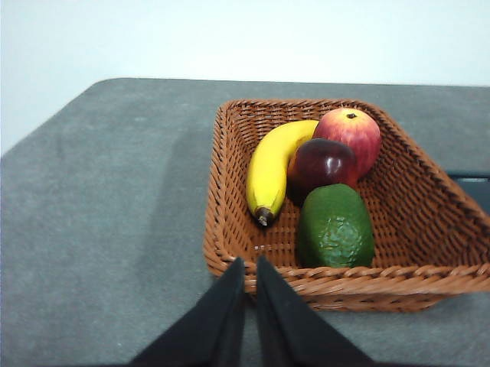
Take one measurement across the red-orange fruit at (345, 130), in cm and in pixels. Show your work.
Physical size ≈ 6.9 cm
Edges: (327, 112), (375, 161)
Apparent size = √((375 - 327)² + (161 - 112)²) = 69 px
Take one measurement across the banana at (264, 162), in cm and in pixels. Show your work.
Physical size ≈ 4.0 cm
Edges: (251, 156), (287, 172)
Apparent size = √((287 - 251)² + (172 - 156)²) = 39 px
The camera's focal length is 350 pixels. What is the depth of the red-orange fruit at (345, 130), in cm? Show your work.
Distance = focal length · physical size / apparent size = 350 · 6.9 / 69 = 35.0 cm
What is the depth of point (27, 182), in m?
0.372
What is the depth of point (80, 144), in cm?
45.0
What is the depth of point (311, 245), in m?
0.239
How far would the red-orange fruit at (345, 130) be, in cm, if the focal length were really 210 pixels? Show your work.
Distance = focal length · physical size / apparent size = 210 · 6.9 / 69 = 21.0 cm
